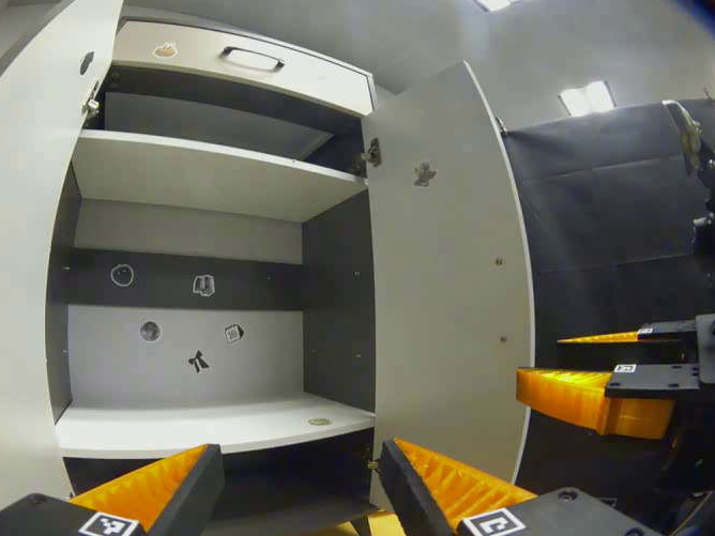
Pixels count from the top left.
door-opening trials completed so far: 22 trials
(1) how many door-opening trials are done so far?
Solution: 22 trials
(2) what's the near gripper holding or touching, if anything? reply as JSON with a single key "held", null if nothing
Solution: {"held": null}
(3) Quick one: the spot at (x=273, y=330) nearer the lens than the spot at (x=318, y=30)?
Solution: Yep.
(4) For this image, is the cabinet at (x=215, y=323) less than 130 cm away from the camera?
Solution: Yep.
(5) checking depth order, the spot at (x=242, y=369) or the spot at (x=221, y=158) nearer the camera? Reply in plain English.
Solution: the spot at (x=221, y=158)
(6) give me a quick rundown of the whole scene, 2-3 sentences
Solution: A tall white and dark grey cabinet stands with both doors open, showing mostly empty shelves and a few small stickers on the back panel. Orange gripper fingers with black mounts and printed markers show at the bottom, and another orange gripper is on the right. Dark sheeting hangs behind on the right, with bright ceiling lights above.
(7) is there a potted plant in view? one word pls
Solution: No
